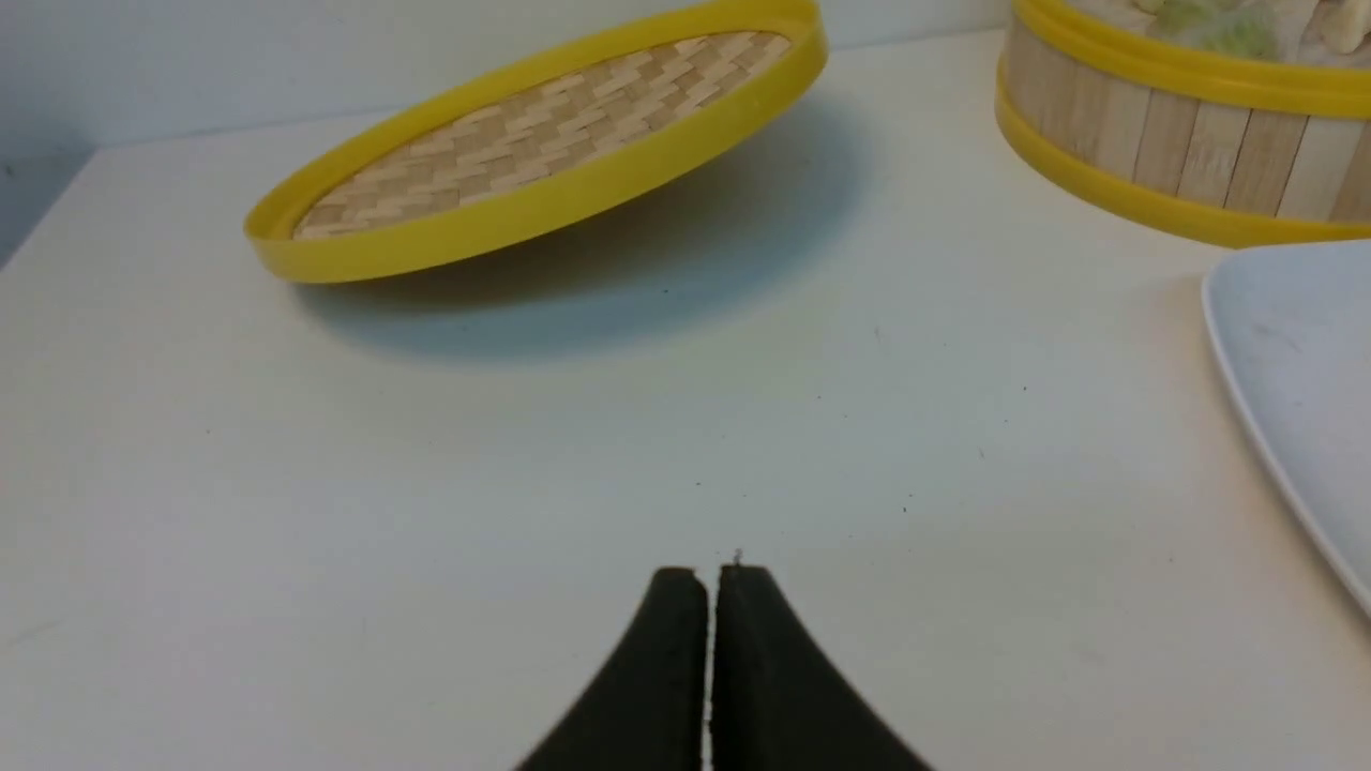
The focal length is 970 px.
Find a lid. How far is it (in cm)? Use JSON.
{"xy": [542, 138], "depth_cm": 48.6}
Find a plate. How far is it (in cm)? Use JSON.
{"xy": [1300, 387], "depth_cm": 31.6}
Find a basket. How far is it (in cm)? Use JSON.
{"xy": [1168, 138], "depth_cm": 37.6}
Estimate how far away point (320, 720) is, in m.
0.265
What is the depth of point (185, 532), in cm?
32.4
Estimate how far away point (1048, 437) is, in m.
0.318
